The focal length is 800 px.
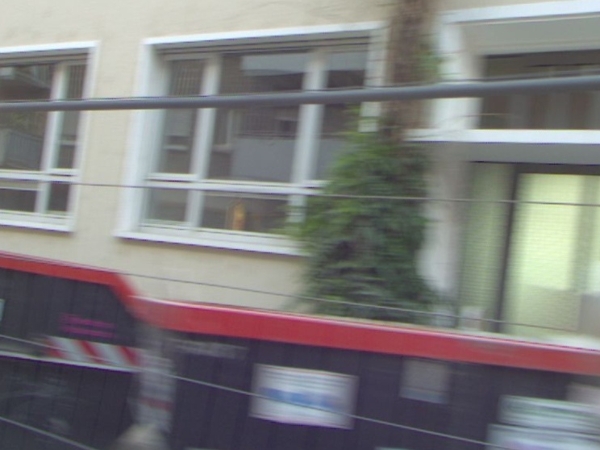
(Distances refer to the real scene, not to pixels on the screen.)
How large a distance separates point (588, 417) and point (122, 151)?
654 cm

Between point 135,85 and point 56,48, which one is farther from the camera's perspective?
point 56,48

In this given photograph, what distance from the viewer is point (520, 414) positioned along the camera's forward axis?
11.1ft

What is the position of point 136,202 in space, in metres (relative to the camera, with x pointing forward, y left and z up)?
(8.88, 1.83, 0.23)

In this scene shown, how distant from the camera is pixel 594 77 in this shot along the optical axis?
1.65 metres

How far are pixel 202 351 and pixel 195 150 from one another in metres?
7.63

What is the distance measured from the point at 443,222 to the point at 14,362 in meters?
3.47

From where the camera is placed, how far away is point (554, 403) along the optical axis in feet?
11.3

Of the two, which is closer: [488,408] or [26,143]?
[488,408]

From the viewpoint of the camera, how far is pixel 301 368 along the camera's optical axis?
3.15 m

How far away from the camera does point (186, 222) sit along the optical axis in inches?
412

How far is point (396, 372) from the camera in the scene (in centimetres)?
325

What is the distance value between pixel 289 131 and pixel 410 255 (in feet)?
19.9

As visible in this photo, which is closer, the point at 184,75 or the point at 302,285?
the point at 302,285

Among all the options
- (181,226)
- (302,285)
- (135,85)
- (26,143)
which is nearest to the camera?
(302,285)

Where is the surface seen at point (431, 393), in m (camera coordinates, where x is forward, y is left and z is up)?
(3.33, -0.55, -0.69)

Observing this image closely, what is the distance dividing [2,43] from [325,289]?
5.85 metres

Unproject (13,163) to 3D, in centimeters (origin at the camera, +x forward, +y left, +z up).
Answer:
(1261, 456, 93)

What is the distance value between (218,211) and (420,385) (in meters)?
8.01

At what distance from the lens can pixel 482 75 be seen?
1735 mm

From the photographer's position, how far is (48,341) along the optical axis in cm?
544

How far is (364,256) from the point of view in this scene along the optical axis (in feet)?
21.7

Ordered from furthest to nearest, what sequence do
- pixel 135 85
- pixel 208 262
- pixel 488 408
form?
pixel 135 85, pixel 208 262, pixel 488 408
